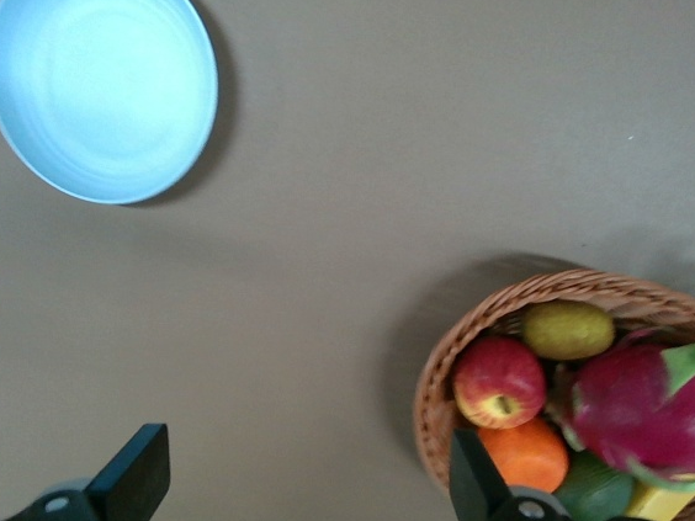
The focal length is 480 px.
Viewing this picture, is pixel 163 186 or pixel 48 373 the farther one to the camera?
pixel 48 373

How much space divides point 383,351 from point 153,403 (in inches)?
9.48

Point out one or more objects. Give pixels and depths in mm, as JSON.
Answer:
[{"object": "blue plate", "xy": [100, 85], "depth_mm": 406}, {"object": "apple", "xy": [498, 383], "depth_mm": 360}]

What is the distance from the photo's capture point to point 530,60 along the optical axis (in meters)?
0.39

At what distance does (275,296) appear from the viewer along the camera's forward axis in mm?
443

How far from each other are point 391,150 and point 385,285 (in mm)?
118

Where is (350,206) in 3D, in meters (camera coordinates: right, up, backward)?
(0.003, 0.047, -0.421)

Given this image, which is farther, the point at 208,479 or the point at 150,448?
the point at 208,479

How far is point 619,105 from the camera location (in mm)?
388

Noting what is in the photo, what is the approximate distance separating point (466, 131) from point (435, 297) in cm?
14.6

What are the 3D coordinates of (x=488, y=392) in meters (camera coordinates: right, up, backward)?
(0.108, -0.101, -0.365)

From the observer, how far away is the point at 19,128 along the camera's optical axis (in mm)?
408

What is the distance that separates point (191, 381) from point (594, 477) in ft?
1.22

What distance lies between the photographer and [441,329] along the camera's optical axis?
0.44m

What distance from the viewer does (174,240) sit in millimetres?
438

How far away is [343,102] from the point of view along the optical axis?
0.40 meters

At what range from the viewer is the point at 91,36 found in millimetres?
398

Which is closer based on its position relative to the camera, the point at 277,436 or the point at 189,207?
the point at 189,207
